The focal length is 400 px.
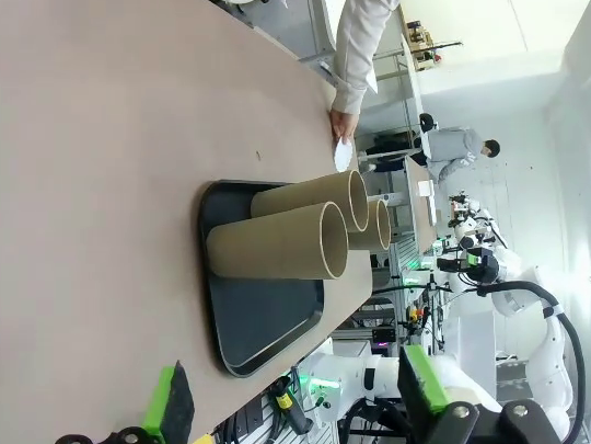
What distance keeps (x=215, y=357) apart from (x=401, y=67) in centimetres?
400.0

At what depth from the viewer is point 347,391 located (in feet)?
3.16

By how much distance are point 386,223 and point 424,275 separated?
2.25 meters

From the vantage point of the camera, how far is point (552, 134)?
4675mm

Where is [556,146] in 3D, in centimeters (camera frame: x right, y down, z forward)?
(361.1, -103.1, 460.3)

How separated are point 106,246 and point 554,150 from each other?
229.66 inches

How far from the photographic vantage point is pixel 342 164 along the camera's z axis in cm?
99.9

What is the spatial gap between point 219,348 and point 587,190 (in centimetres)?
476.9

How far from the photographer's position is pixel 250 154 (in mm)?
604

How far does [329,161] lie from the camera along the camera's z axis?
36.20 inches

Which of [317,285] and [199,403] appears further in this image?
[317,285]

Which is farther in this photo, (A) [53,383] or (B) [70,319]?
(B) [70,319]

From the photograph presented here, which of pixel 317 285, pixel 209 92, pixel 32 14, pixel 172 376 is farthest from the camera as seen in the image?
pixel 317 285

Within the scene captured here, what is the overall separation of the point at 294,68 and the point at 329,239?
469 mm

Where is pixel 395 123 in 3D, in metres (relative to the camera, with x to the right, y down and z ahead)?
(1.098, -1.079, 4.176)

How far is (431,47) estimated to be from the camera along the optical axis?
13.510 ft

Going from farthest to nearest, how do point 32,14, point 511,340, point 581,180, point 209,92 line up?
point 511,340 → point 581,180 → point 209,92 → point 32,14

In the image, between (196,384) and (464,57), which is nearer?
(196,384)

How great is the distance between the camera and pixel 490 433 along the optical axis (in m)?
0.08

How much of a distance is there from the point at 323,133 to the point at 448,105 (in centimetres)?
392.4

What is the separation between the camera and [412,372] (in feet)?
0.37

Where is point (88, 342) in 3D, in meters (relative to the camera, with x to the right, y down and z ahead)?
(-0.186, 0.109, 0.312)

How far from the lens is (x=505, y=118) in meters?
4.94
